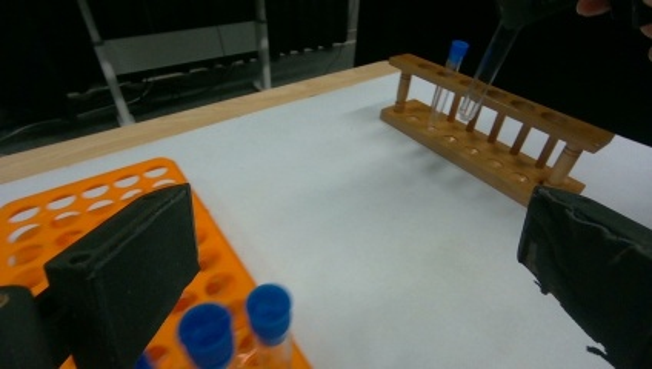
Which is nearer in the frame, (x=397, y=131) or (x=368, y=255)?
(x=368, y=255)

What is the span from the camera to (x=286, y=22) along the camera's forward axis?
2309 millimetres

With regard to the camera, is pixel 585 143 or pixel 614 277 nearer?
pixel 614 277

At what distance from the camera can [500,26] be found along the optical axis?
23.0 centimetres

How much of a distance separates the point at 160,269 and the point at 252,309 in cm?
5.1

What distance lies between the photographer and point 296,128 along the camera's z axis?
437 millimetres

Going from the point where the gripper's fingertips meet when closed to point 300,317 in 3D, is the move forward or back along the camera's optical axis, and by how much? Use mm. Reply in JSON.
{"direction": "forward", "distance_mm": 121}

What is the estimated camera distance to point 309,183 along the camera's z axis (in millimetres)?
351

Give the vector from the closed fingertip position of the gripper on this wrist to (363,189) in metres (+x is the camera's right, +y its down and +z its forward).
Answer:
(0.029, -0.003, 0.232)

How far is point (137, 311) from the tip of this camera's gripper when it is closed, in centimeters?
6.9

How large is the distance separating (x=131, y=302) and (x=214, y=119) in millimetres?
460

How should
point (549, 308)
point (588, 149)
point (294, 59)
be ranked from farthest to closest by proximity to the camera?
point (294, 59)
point (588, 149)
point (549, 308)

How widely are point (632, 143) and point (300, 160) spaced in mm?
443

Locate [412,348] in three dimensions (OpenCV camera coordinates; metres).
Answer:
(0.057, 0.108, 0.220)

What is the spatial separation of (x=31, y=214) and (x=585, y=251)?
0.32m

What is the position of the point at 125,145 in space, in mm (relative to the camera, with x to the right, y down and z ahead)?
(-257, -51, 425)

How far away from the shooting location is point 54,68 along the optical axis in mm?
1298

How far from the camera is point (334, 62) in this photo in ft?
8.01

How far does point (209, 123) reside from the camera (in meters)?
0.48

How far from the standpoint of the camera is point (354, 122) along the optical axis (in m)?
0.46

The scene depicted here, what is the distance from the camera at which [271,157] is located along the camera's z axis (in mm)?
384

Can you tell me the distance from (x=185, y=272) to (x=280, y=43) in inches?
99.34

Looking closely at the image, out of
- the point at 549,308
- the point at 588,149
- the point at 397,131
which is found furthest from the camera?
the point at 397,131

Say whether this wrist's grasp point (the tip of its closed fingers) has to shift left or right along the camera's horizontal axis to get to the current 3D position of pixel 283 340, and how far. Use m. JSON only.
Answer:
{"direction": "left", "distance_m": 0.025}

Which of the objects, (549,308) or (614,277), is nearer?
(614,277)

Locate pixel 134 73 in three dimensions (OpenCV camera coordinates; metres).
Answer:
(-1.098, -0.643, 1.901)

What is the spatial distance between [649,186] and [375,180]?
0.31 metres
